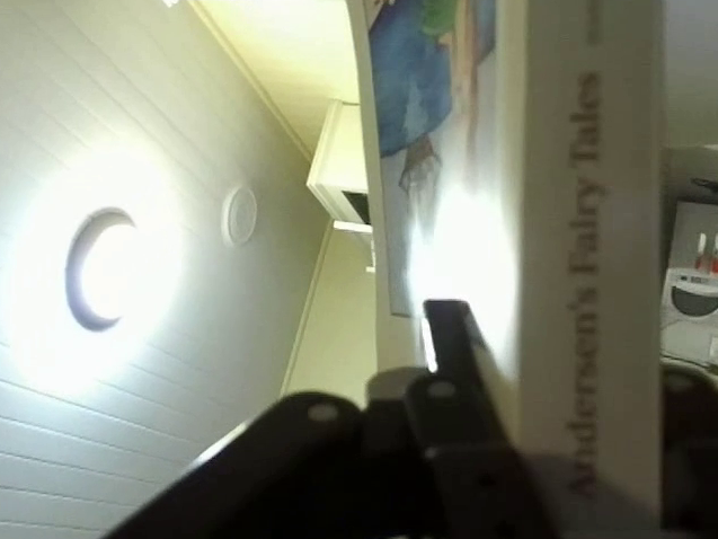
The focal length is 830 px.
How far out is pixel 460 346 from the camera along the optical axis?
0.14 meters

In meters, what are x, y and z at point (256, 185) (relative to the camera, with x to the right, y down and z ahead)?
(-0.393, -0.323, 3.164)

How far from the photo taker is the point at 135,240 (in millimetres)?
2464

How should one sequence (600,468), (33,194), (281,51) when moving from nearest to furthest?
(600,468), (33,194), (281,51)

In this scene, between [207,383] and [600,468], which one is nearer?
[600,468]

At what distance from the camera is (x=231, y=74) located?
9.194 feet

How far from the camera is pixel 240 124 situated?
2.93m

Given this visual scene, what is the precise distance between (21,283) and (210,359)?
1158 millimetres

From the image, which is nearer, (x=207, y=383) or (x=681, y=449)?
(x=681, y=449)

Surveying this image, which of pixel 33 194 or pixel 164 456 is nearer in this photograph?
pixel 33 194

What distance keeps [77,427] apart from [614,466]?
2511mm

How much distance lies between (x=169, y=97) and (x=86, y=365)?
826mm

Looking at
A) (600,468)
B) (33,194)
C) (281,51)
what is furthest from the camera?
(281,51)

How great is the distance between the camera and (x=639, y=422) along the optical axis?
103mm

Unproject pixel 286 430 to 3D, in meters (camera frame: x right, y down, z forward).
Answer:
(-0.010, 0.022, 0.114)

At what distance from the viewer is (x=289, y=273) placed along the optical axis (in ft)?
11.65

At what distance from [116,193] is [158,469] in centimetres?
110.7

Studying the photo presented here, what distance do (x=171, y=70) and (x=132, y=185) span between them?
37.1cm

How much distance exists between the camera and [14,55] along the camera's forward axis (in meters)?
1.84

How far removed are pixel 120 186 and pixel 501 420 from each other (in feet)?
7.69

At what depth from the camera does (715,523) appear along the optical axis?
91 mm

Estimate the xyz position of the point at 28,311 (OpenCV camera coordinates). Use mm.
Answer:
(-831, 105, 2100)

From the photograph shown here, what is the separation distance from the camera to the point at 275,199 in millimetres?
3325
